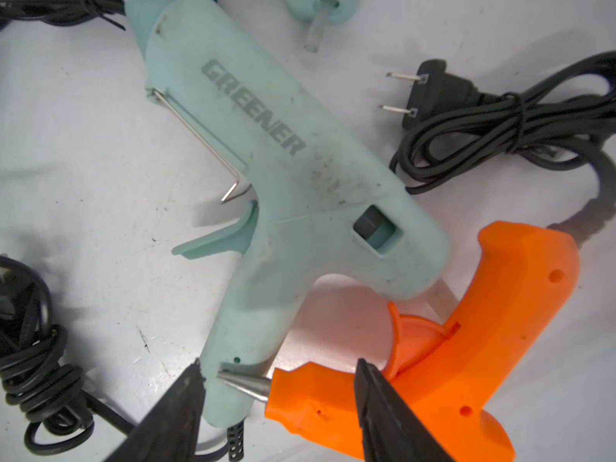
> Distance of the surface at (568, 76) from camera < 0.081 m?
No
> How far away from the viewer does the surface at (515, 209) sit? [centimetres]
Maybe 14.0 cm.
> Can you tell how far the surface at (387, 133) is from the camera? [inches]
The surface at (387, 133) sits about 5.2 in away.
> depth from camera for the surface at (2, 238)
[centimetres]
Somewhere near 13.4 cm.
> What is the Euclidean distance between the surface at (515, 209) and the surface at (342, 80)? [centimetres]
Looks like 10.5 cm.
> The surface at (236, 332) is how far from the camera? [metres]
Around 0.113 m.
